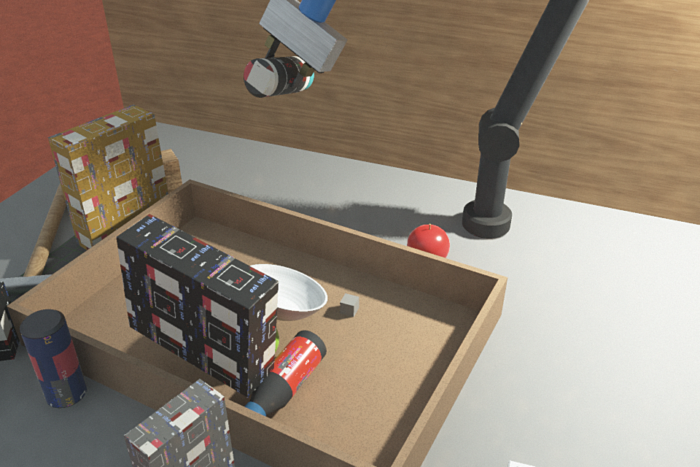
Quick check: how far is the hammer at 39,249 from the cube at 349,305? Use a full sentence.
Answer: distance from the hammer at 39,249 to the cube at 349,305 is roughly 0.541 m
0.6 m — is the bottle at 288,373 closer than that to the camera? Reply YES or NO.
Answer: NO
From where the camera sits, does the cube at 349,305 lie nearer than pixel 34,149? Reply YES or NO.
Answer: YES
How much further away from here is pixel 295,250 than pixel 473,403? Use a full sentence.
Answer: The extra depth of pixel 295,250 over pixel 473,403 is 0.277 m.
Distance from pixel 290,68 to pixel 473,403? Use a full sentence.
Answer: Between pixel 473,403 and pixel 290,68, the distance is 0.609 m.
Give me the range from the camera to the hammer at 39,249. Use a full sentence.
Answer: The hammer at 39,249 sits 1.155 m from the camera.
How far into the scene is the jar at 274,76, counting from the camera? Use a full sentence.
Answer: The jar at 274,76 appears at a camera distance of 1.097 m.
